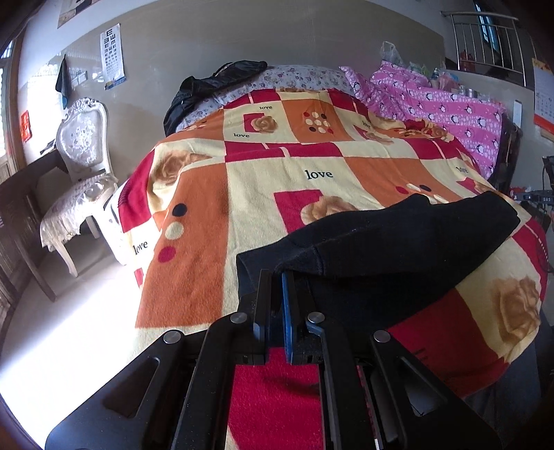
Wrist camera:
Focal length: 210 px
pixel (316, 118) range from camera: 832 millimeters
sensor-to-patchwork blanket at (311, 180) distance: 402 millimeters
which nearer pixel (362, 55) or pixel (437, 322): pixel (437, 322)
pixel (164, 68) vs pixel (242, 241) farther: pixel (164, 68)
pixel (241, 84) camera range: 922 millimeters
